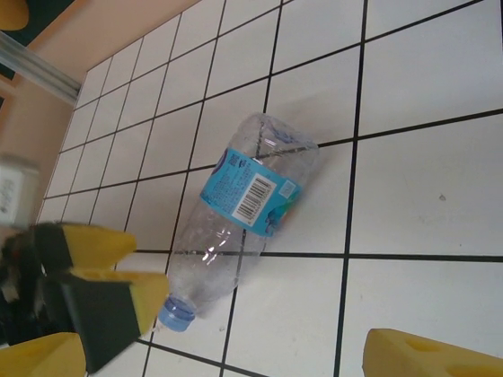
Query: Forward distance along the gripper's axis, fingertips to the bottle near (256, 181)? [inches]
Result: 7.1 inches
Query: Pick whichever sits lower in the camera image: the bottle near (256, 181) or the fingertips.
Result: the fingertips
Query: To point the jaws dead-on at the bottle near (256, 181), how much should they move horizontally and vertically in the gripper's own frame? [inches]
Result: 1.1 inches right and 0.8 inches down
